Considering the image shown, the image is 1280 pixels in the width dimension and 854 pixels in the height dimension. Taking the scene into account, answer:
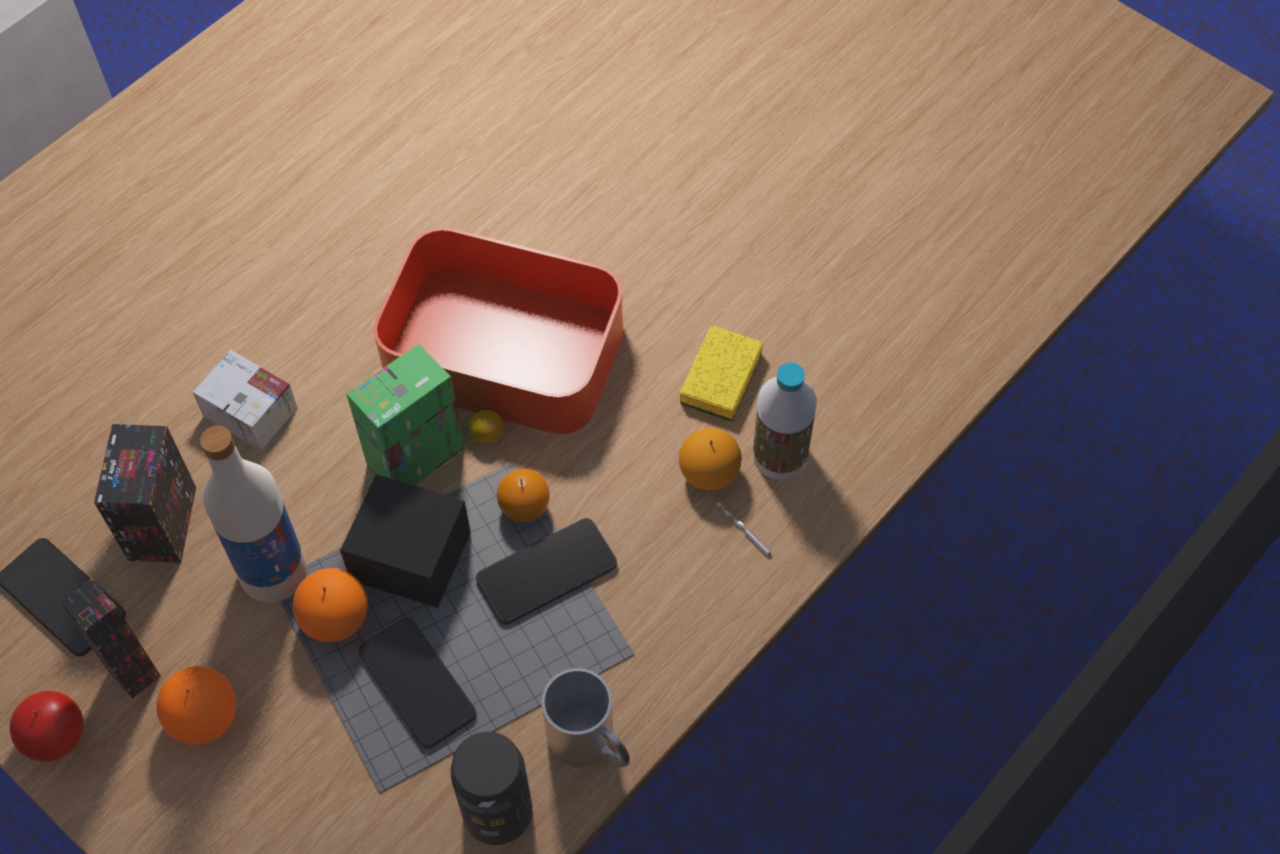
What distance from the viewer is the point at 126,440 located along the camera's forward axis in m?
1.884

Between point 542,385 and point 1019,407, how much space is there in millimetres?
1138

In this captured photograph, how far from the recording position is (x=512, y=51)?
234.9cm

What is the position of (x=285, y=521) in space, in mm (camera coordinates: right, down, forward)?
(-375, 100, 1844)

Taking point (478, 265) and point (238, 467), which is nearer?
point (238, 467)

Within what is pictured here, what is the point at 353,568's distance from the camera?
1.919 metres

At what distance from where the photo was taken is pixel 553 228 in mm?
2201

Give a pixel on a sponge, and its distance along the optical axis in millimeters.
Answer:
(721, 373), 2060 millimeters

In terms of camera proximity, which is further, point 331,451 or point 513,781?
point 331,451

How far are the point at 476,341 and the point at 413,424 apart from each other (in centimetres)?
22.5

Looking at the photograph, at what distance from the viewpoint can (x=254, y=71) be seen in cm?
233.4

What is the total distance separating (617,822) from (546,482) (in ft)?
2.619

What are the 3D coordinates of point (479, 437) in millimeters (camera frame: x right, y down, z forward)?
(-186, 12, 2019)

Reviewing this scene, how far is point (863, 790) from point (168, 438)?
1220 mm

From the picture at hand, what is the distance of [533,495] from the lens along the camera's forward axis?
6.396 ft

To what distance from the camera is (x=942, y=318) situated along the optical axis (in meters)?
2.130

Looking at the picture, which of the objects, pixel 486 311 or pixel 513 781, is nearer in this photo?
pixel 513 781

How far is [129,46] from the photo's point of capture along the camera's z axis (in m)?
3.347
